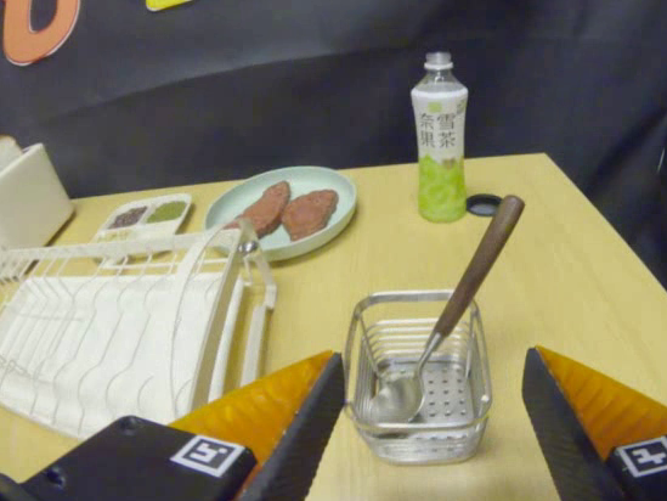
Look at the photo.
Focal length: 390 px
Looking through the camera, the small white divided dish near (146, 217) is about 584 mm away.
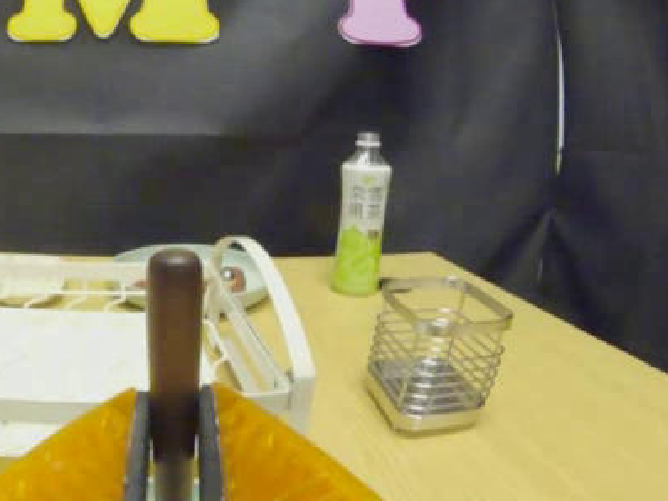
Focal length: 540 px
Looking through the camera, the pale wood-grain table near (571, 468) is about 314 mm away.
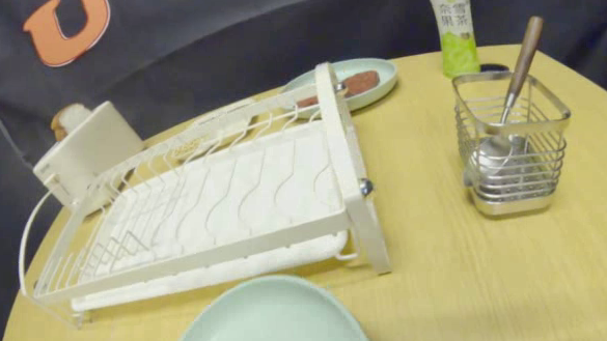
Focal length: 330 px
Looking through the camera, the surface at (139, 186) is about 513 mm away.
